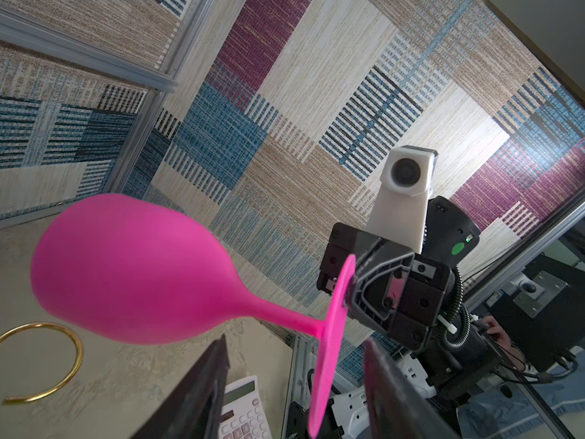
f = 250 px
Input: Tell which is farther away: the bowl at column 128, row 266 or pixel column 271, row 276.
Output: pixel column 271, row 276
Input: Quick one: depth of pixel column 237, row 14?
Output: 593 mm
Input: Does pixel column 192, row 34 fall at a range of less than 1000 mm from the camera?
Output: yep
